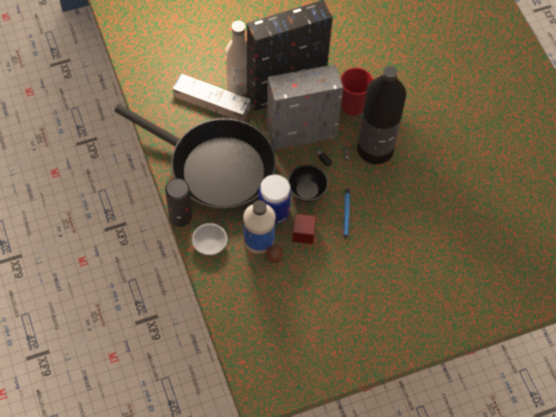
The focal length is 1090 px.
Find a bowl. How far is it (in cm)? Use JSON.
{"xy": [209, 239], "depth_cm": 246.3}
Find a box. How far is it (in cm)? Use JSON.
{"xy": [303, 106], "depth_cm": 244.9}
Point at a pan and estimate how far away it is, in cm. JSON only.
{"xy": [216, 159], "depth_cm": 256.4}
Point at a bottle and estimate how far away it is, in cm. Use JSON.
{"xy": [236, 60], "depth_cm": 253.3}
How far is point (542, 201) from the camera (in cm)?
253.6
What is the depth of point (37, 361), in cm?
330.5
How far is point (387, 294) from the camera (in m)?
2.414
